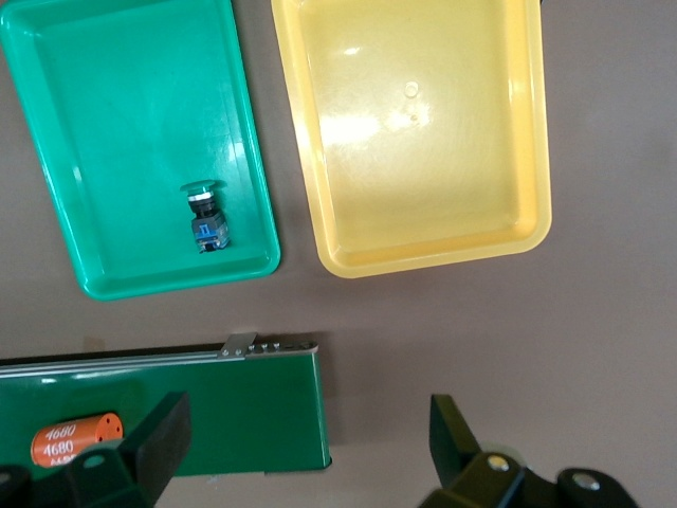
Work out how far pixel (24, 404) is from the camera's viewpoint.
Pixel (24, 404) sits about 483 millimetres away.
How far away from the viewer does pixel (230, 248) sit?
Its depth is about 500 millimetres.
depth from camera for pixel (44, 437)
Approximately 472 millimetres.
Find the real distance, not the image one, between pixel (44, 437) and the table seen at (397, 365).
Looks like 426 millimetres.
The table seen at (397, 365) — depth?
Around 526 millimetres.
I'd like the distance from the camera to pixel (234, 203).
488 millimetres from the camera.
